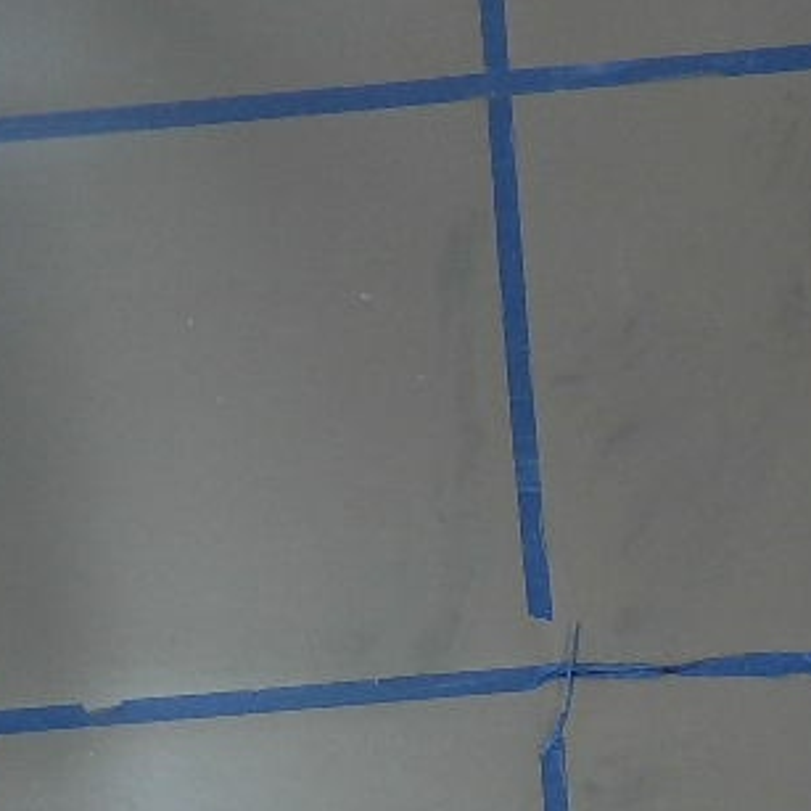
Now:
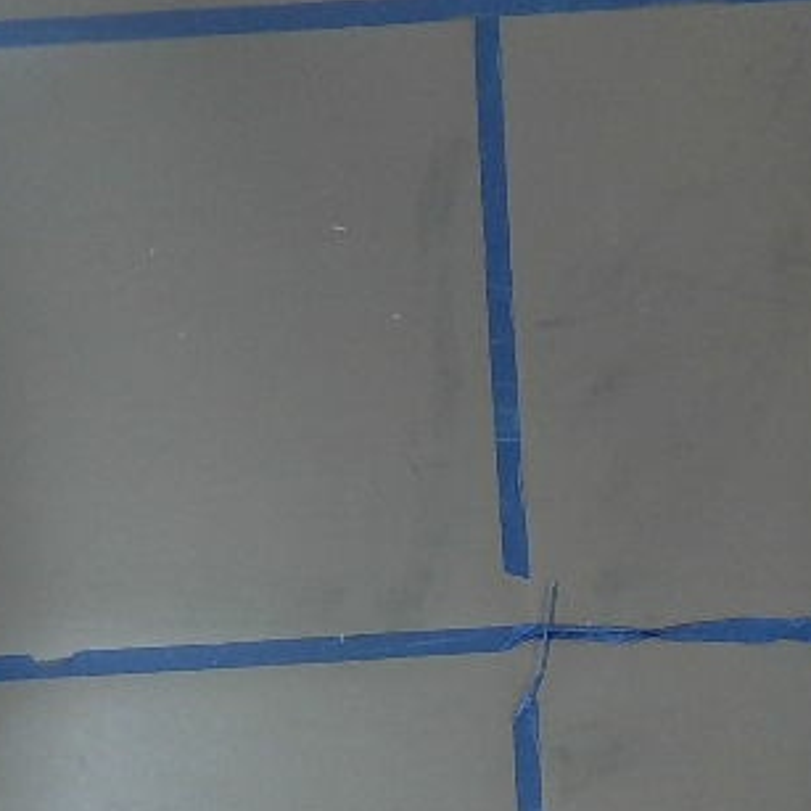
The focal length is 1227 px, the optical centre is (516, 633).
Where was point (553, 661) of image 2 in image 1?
[577, 699]
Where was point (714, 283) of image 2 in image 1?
[721, 337]
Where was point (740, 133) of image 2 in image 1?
[742, 196]
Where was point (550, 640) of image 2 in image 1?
[574, 679]
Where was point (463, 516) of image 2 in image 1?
[488, 563]
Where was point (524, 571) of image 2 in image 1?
[547, 614]
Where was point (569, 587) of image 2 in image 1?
[590, 628]
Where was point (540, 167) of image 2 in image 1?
[553, 233]
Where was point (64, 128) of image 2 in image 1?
[107, 210]
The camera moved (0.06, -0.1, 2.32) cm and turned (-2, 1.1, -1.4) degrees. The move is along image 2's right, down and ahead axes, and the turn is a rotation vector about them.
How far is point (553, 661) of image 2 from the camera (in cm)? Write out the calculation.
Match in image 1: (577, 699)
Lens distortion: small
Without the rotation = (577, 699) rotated by (2, -1.1, 1.4) degrees = (552, 657)
Parallax in y = 657 - 661 = -4 px, too small to triangulate
Depth ~ 48.0 cm
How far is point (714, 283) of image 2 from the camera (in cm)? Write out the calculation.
Match in image 1: (721, 337)
Lens distortion: small
Without the rotation = (721, 337) rotated by (2, -1.1, 1.4) degrees = (706, 297)
Parallax in y = 297 - 283 = 14 px
Pixels from centre = 297 - 633 = -336 px
Depth = (focal length * move down - pixels from centre * move ahead) / parallax = (1227 * (-0.1) - (-336) * 2.32) / 14 = (-122.7 - (-779.52)) / 14 = 656.82 / 14 = 46.9 cm
